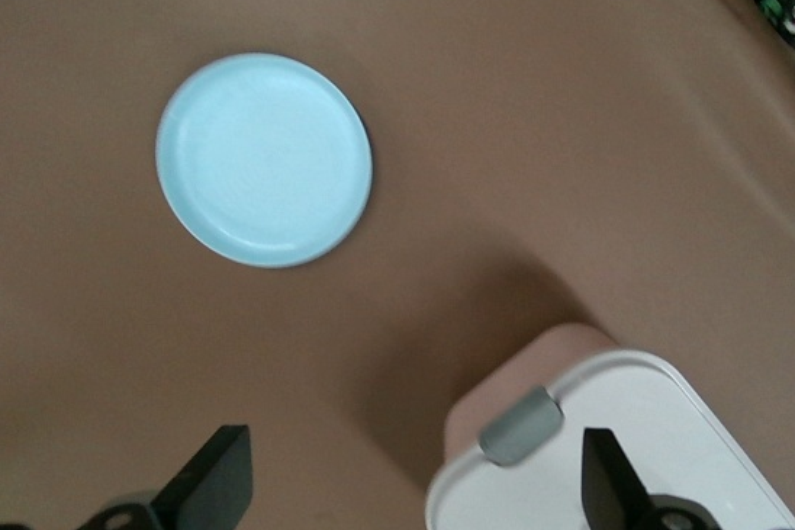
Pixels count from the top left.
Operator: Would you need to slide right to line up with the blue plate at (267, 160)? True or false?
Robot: False.
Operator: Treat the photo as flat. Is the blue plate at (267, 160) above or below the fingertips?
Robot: Above.
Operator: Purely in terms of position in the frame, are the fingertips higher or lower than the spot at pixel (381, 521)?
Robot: Higher.
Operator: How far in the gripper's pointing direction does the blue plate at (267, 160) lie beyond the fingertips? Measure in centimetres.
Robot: 35.5
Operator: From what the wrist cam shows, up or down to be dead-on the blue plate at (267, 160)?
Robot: up
